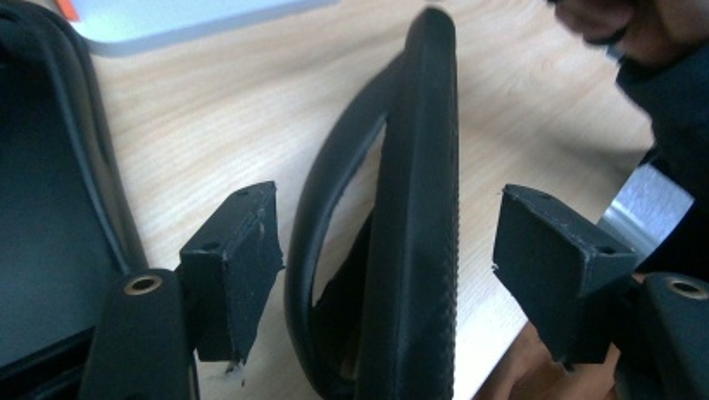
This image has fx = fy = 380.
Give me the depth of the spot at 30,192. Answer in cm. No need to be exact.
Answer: 18 cm
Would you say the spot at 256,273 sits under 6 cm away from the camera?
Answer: no
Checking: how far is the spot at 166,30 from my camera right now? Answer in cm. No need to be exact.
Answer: 28 cm
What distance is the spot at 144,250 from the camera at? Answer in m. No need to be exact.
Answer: 0.19 m
